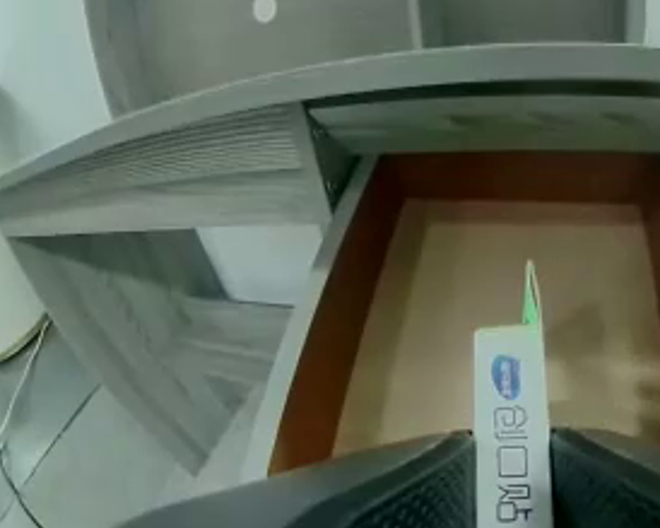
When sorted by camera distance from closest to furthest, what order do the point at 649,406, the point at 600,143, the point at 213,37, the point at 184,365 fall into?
the point at 649,406 → the point at 600,143 → the point at 213,37 → the point at 184,365

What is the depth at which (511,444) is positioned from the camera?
88 millimetres

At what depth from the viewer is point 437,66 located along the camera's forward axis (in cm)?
10.5

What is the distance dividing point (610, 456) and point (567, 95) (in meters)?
0.140

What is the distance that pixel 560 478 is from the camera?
3.06 inches

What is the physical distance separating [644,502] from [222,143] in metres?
0.241

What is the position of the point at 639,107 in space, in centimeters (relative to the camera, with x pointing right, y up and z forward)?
(12.5, 7.2, 10.9)

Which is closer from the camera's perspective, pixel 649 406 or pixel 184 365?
pixel 649 406

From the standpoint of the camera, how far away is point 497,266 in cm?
19.6

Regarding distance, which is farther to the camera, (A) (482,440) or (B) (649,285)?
(B) (649,285)

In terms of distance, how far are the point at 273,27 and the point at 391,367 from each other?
0.586m

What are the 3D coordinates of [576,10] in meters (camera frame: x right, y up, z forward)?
(0.278, 0.338, 0.334)

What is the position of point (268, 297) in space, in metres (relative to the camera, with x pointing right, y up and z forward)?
(-0.118, -0.064, 0.748)

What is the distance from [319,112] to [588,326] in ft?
0.579

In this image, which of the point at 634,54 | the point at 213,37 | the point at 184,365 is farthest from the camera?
the point at 184,365

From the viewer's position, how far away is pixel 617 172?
0.170 meters

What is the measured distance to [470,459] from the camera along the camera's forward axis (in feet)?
0.297

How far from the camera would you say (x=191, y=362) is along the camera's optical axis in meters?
0.796

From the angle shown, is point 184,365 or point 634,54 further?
point 184,365

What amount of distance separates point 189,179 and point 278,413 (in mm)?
174

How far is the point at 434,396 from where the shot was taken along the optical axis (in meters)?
0.166

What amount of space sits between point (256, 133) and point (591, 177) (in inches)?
7.89

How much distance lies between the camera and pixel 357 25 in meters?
0.500
